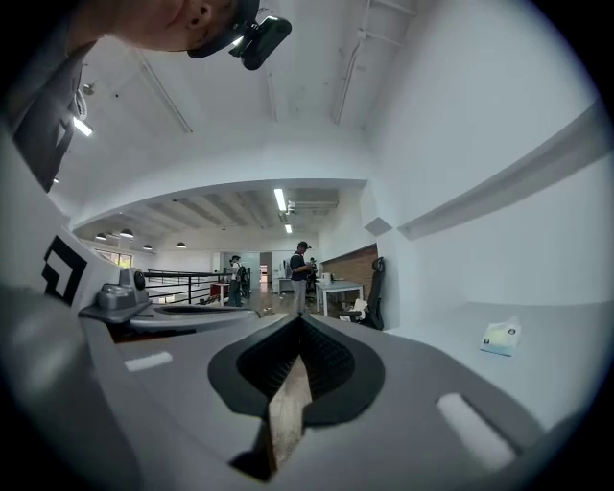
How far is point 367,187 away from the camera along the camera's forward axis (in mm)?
1664

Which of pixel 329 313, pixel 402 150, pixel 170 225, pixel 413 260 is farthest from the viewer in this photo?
pixel 170 225

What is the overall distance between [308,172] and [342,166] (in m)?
0.444

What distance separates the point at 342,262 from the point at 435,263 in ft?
9.810

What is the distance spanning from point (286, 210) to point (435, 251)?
148.15 inches

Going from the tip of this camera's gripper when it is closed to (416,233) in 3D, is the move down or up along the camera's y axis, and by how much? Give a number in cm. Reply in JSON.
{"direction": "up", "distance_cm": 15.0}

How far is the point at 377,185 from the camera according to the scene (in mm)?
1548

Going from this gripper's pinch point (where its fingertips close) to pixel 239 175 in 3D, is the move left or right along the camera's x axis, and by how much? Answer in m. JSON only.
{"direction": "left", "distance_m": 0.799}

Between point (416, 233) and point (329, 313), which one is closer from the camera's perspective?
point (416, 233)

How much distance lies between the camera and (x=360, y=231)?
2.500 m

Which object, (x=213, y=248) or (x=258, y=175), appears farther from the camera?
(x=213, y=248)

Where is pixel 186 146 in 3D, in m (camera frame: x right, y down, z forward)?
(-1.921, -1.576, 1.700)

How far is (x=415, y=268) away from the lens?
1308mm

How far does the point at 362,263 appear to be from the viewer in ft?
9.053

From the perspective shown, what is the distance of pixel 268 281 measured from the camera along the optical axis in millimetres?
5887

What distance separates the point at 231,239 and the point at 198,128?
4530 millimetres

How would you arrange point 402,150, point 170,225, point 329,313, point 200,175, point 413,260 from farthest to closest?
point 170,225
point 329,313
point 200,175
point 413,260
point 402,150

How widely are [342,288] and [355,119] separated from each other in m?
2.815

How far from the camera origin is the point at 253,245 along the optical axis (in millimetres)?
5786

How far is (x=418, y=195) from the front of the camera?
3.453ft

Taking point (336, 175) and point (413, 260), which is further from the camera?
point (336, 175)

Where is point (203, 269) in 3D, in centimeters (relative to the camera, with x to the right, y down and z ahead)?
(-424.6, 114.8, 534.0)

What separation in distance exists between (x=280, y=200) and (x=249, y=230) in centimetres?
284.0

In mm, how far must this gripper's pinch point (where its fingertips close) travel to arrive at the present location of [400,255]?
1629

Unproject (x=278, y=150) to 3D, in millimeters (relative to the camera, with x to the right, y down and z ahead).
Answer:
(-339, -1219, 1696)

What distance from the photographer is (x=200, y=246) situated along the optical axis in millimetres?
5518

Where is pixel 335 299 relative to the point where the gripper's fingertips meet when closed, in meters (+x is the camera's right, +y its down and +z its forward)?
(0.998, 1.785, 4.325)
